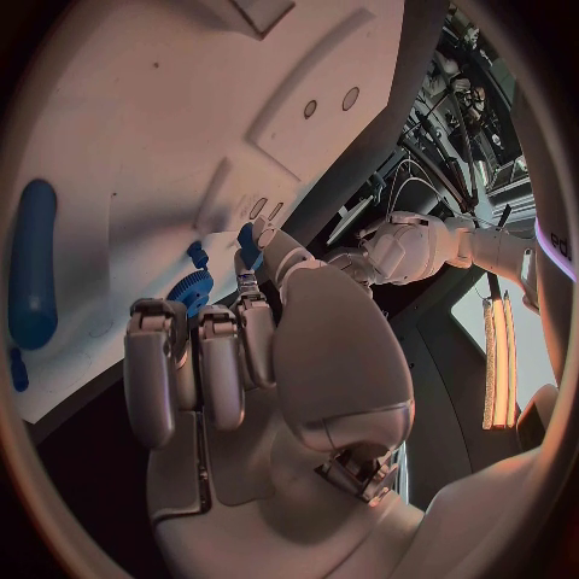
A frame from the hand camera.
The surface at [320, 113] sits 0.094 meters from the camera.
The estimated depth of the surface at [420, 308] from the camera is 2.170 meters.
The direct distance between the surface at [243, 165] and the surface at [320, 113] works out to 0.068 meters.
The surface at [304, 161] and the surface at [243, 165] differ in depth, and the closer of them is the surface at [243, 165].
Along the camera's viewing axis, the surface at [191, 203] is 0.089 meters out.
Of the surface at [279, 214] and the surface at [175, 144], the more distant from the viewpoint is the surface at [279, 214].
